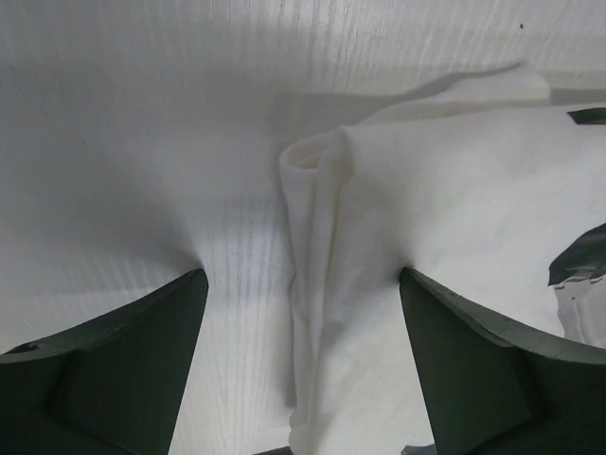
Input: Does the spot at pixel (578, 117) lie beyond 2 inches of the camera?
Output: yes
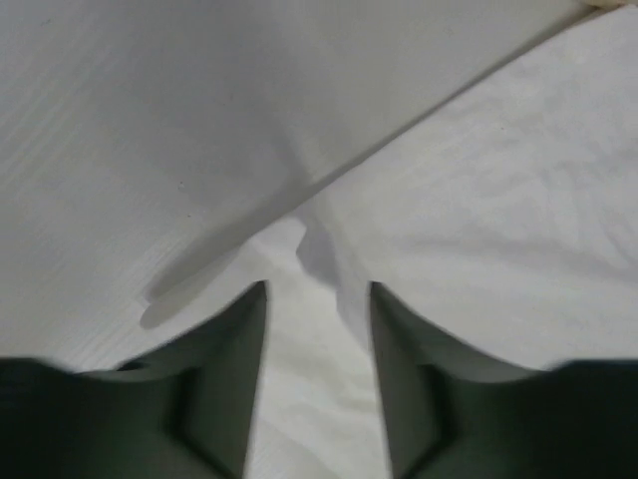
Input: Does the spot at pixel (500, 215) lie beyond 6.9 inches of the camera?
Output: yes
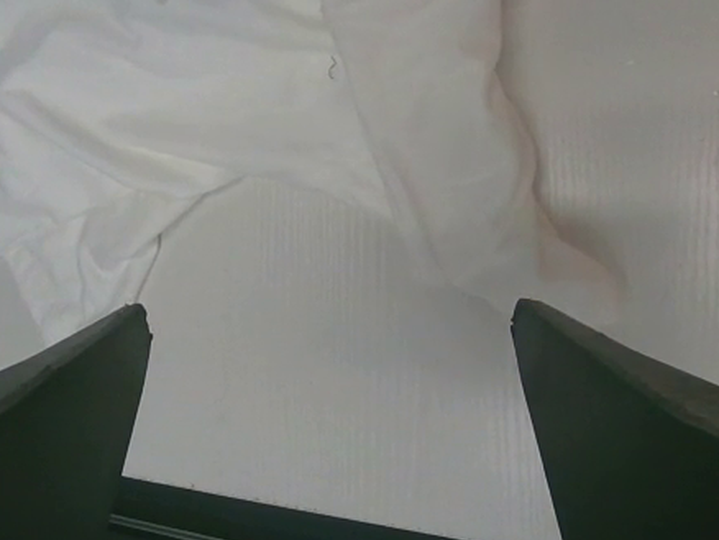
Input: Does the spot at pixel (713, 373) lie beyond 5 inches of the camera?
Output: yes
